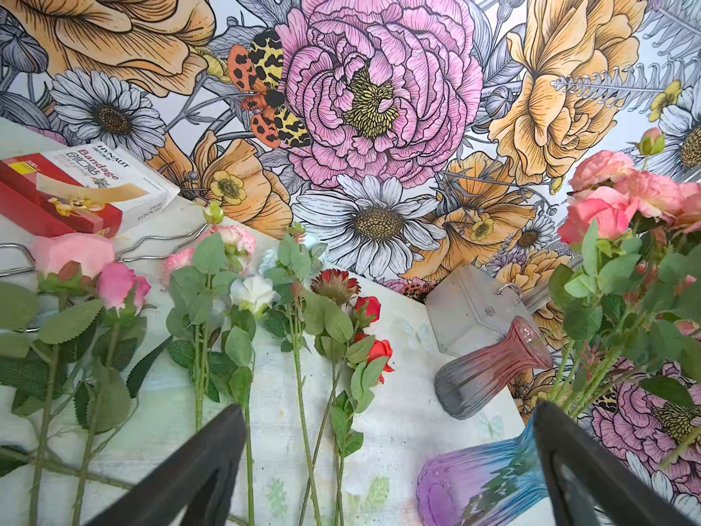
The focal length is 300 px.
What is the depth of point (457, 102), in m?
0.51
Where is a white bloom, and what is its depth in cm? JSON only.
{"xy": [366, 223], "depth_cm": 63.0}
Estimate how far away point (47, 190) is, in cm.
31.7
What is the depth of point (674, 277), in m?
0.32
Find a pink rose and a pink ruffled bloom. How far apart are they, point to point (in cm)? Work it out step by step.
Pink rose: at (608, 207), depth: about 33.4 cm
Pink ruffled bloom: at (380, 68), depth: about 45.0 cm
Offset across the image: about 34.0 cm
Depth offset = 45.0 - 33.4 = 11.6 cm
Distance = sqrt(offset across the image^2 + depth offset^2) = sqrt(34.0^2 + 11.6^2) = 35.9 cm
